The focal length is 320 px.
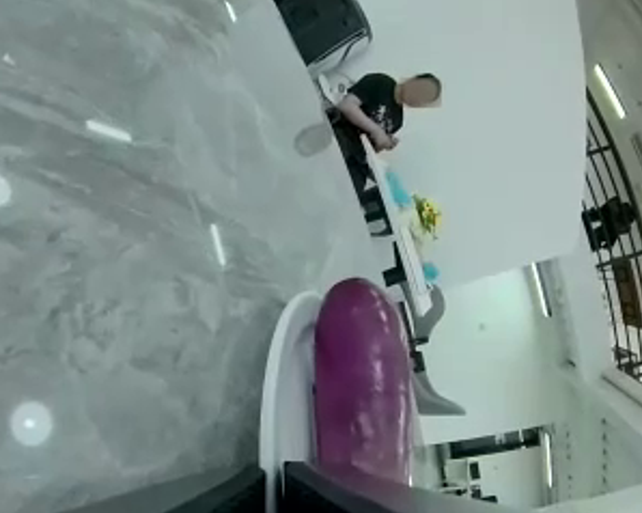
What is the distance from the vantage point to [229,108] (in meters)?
0.228

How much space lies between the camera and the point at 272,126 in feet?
0.994

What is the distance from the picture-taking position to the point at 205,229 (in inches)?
5.93

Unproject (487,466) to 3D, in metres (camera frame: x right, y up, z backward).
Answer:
(3.339, -3.852, -5.238)

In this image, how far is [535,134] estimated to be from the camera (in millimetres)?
2734

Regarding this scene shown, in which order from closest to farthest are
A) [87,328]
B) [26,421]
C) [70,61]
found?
1. [26,421]
2. [87,328]
3. [70,61]

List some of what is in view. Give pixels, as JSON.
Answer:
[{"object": "eggplant", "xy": [360, 373]}]

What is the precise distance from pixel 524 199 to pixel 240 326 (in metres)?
3.266

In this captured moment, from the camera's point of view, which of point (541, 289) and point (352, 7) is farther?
point (541, 289)

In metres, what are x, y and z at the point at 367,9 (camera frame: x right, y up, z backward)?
(0.539, 2.554, -3.080)

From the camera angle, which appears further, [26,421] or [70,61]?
[70,61]

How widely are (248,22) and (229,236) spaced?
358 mm

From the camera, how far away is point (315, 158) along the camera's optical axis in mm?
406

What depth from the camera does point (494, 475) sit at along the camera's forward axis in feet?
17.018

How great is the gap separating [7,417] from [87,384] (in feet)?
0.078

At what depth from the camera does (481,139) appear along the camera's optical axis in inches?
112.42

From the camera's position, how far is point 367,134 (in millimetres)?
1882

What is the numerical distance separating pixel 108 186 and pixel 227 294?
0.234 feet
